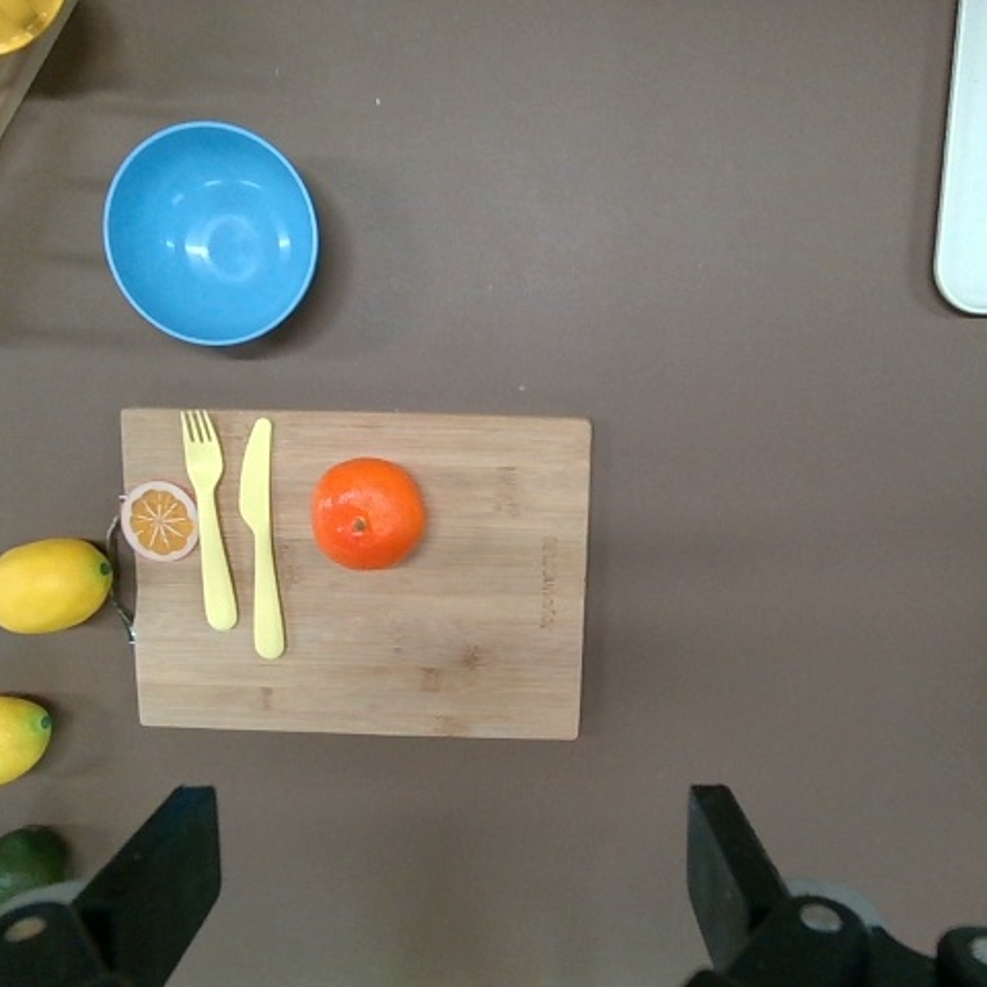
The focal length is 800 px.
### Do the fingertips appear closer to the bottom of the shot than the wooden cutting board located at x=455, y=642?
yes

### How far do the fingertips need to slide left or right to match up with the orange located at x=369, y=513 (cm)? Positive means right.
-7.8

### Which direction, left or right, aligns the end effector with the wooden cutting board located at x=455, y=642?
left

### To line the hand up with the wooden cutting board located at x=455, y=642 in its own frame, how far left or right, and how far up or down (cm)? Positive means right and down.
(-2.8, 7.8)

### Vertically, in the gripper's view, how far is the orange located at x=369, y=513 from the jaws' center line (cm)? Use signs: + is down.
-2.5

